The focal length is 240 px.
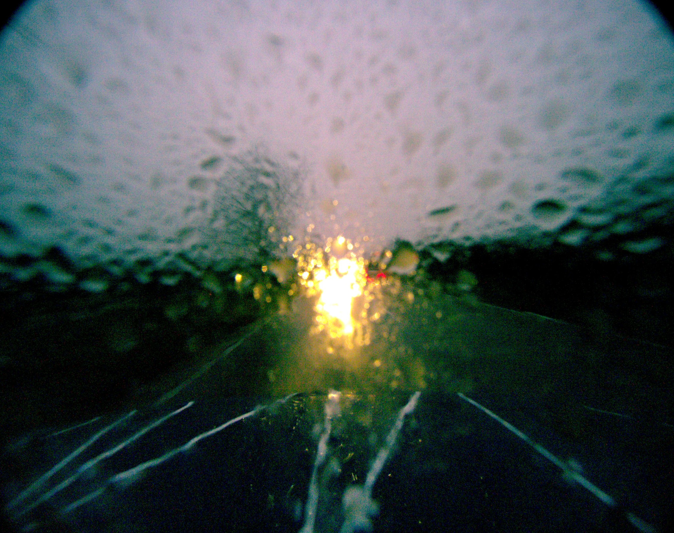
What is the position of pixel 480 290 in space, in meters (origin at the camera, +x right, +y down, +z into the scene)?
(8.88, 1.46, 14.97)

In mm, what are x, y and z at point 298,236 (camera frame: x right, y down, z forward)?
(-4953, -3790, 31208)

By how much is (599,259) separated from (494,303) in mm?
3935

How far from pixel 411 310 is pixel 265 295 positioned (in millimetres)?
10877

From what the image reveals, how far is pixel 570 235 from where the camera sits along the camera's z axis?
11374 mm

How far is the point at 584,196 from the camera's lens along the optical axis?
12.5 metres

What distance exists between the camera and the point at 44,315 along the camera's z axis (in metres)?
14.8

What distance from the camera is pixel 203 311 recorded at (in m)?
12.0

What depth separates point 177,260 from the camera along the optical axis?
39.2 ft

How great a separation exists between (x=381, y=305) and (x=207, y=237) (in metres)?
10.4

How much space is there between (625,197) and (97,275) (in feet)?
108

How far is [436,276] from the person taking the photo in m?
23.2

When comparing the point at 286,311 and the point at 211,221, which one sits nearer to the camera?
the point at 286,311

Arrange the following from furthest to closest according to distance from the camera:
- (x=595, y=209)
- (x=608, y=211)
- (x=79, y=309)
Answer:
(x=79, y=309) → (x=595, y=209) → (x=608, y=211)

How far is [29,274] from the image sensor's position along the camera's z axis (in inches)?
594

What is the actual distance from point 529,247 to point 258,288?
1851 centimetres

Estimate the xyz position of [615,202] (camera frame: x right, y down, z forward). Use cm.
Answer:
(1333, -303, 1165)

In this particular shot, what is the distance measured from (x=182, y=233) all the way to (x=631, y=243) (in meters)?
17.5

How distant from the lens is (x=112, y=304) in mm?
19249

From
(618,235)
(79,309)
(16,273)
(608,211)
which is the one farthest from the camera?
(79,309)

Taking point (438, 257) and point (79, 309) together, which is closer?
point (79, 309)

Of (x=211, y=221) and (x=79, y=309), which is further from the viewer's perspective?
(x=79, y=309)

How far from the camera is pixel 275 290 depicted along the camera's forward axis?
21.9 metres
